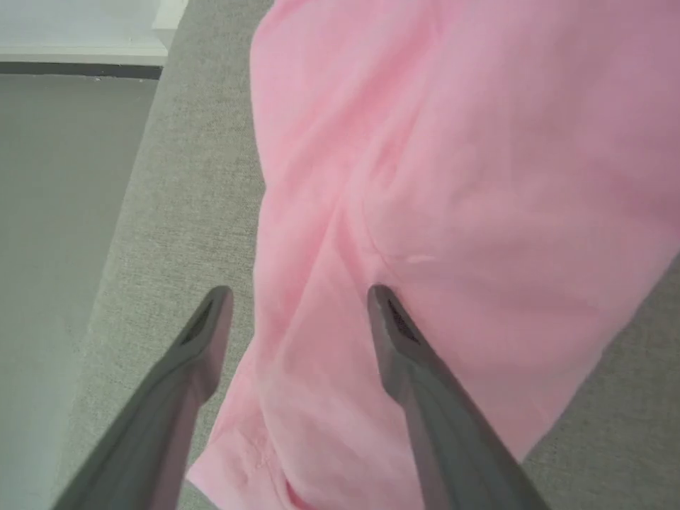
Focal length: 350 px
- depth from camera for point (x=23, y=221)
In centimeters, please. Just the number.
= 66.2
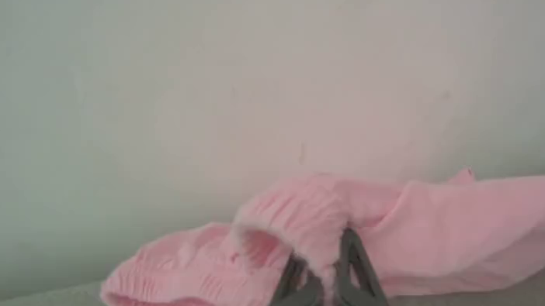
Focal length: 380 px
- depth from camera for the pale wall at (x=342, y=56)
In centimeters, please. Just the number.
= 24.5
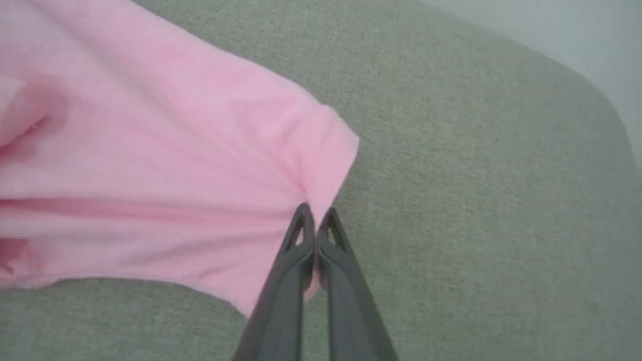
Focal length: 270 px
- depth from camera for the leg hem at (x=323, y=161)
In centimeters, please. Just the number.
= 11.5
